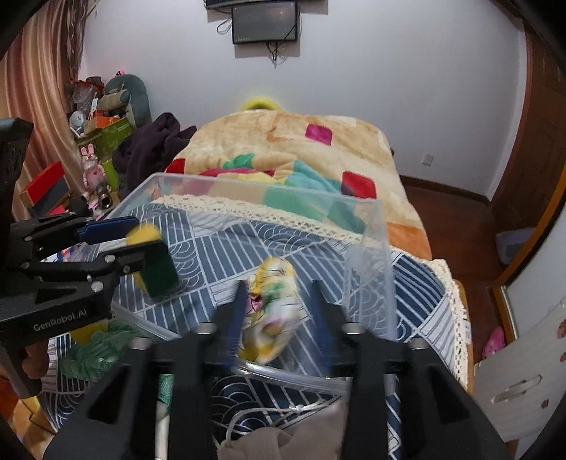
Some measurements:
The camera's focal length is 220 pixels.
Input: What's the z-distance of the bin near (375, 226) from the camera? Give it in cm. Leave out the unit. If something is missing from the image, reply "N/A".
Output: 17.5
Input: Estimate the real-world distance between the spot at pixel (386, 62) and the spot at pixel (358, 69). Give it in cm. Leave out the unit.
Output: 19.9
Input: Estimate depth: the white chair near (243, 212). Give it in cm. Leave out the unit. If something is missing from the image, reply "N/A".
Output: N/A
